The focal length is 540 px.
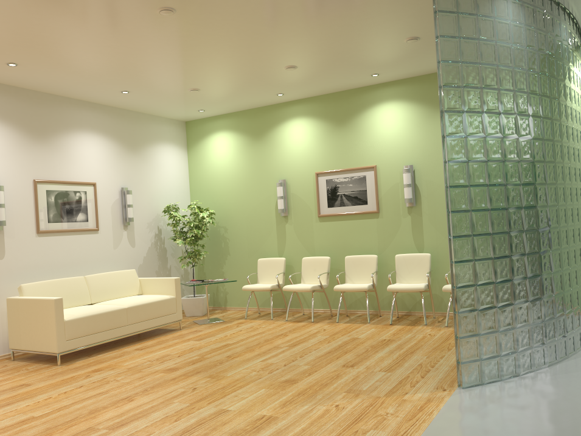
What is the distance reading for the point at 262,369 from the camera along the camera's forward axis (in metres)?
5.20

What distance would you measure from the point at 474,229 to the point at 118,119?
19.3ft

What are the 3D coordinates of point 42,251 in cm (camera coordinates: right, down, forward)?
(-322, 44, 698)

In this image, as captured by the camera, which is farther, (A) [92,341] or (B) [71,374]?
(A) [92,341]

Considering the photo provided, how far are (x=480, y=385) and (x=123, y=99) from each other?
6.07m

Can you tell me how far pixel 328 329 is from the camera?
22.9 ft

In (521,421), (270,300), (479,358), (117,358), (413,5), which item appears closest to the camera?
(521,421)

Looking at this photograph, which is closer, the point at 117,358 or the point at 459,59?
the point at 459,59

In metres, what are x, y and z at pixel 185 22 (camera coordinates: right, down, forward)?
(-0.99, -1.84, 5.09)

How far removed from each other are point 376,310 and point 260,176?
2854 millimetres

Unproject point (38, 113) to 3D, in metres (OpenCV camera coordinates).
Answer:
(-3.30, -1.37, 7.06)

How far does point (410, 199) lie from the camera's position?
7528mm

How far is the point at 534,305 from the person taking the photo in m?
4.66

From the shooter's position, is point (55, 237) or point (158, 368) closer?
point (158, 368)

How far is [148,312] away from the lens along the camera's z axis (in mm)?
7090

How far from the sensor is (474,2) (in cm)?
445

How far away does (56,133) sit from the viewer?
727cm

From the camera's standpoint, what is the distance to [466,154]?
171 inches

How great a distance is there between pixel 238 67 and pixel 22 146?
2.93 m

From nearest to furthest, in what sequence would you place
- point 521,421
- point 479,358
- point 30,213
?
point 521,421 → point 479,358 → point 30,213

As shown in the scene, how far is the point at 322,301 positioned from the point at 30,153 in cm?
462

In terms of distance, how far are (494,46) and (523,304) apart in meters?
2.17

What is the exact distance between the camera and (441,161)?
7444 millimetres
